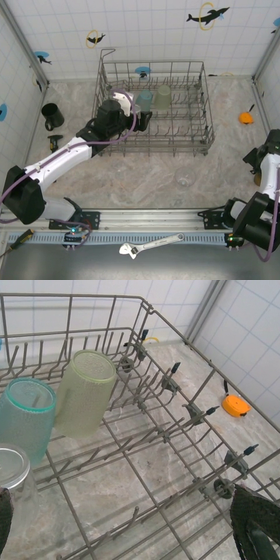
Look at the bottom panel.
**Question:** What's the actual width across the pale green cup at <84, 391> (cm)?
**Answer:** 7.0 cm

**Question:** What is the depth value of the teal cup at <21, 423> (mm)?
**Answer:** 240 mm

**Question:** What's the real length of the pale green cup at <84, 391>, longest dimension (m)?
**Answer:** 0.129 m

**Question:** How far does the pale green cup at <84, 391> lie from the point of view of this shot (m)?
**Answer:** 0.280 m

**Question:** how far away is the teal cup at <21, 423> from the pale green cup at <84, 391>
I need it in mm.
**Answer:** 83 mm

